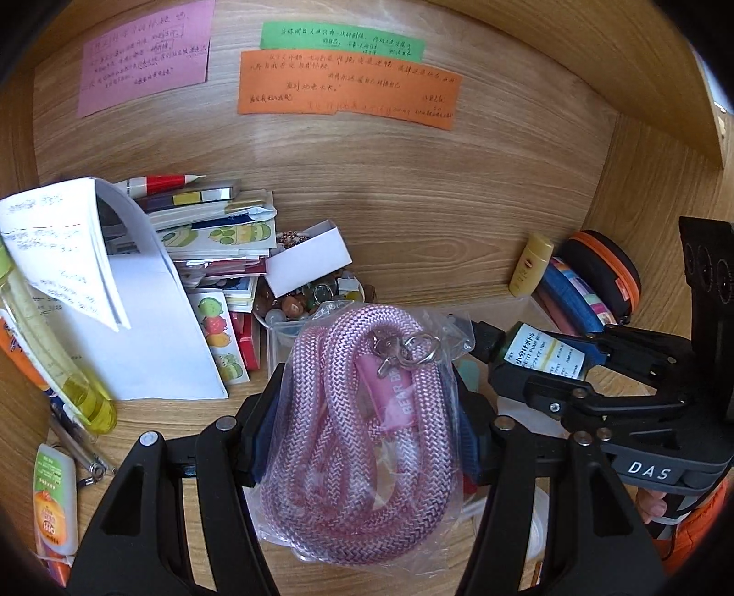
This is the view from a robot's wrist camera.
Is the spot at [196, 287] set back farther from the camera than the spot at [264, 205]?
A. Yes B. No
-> B. No
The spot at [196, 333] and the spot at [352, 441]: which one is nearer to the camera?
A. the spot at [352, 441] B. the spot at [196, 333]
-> A. the spot at [352, 441]
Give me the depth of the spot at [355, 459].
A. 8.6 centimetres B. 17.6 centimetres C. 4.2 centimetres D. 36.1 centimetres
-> A. 8.6 centimetres
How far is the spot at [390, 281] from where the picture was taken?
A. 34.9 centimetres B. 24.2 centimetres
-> A. 34.9 centimetres
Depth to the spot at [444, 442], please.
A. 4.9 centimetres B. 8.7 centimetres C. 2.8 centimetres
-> B. 8.7 centimetres
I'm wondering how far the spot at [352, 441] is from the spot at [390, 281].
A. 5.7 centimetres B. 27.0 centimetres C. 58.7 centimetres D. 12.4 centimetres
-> B. 27.0 centimetres
